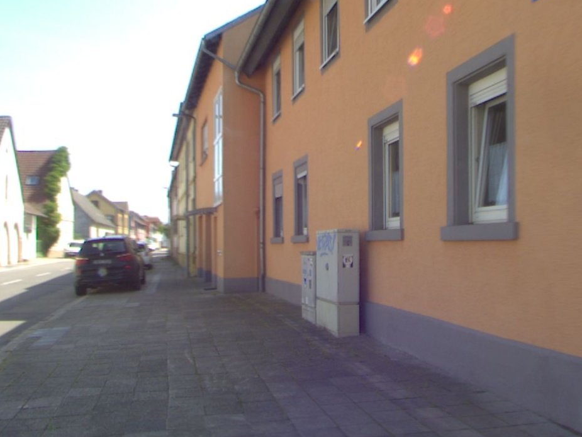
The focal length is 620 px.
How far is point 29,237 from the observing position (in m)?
56.4

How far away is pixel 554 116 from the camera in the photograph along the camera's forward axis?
183 inches

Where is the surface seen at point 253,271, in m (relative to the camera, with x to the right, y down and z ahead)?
(-0.97, 1.35, 16.32)

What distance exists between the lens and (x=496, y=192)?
6.22 metres

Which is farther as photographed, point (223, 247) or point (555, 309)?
point (223, 247)

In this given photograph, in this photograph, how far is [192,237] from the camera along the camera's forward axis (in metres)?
28.1

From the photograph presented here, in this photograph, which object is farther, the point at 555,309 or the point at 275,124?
the point at 275,124

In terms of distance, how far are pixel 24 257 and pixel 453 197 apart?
157 feet

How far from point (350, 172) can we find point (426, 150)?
2703 millimetres

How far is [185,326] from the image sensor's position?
9.98m

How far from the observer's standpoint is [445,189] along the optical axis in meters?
6.42

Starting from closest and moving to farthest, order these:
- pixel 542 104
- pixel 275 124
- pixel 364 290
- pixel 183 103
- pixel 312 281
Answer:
pixel 542 104
pixel 364 290
pixel 312 281
pixel 275 124
pixel 183 103

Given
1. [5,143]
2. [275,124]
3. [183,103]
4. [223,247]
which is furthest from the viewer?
[5,143]

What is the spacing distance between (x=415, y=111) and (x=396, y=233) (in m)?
1.43

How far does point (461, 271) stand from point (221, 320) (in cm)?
543

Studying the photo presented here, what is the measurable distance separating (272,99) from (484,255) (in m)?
10.7

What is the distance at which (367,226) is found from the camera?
870 centimetres

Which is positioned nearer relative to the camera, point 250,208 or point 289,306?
point 289,306

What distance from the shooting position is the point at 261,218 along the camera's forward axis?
16294 millimetres

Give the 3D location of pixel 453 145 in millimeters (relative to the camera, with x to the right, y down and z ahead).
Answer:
(1639, -703, 6246)

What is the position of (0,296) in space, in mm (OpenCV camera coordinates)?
(-8365, 2167, 17758)

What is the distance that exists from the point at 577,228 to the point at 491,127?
6.77ft

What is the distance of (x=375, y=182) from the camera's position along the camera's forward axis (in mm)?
8555
